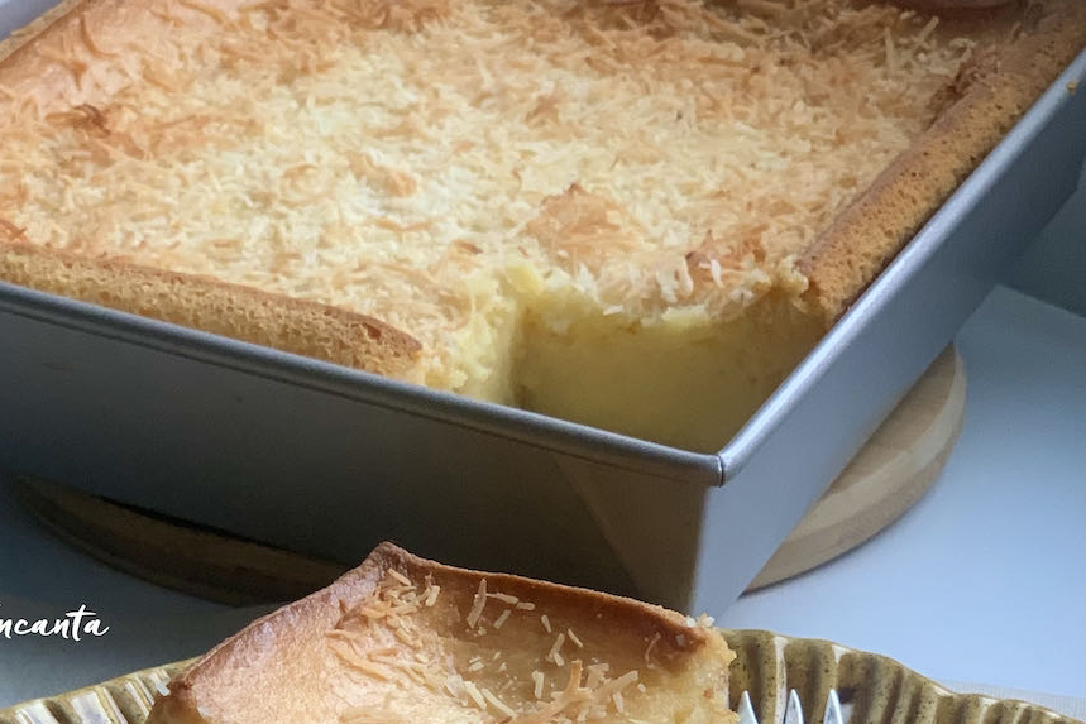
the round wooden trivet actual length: 204 millimeters.
